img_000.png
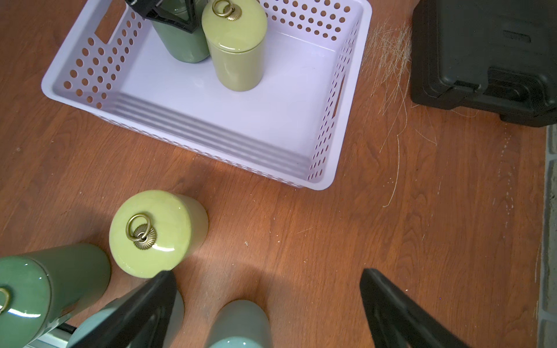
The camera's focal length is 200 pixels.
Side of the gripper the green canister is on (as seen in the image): left
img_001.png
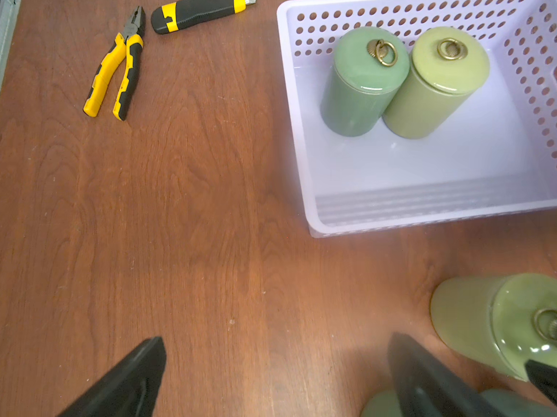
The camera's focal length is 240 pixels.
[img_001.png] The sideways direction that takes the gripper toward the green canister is right.
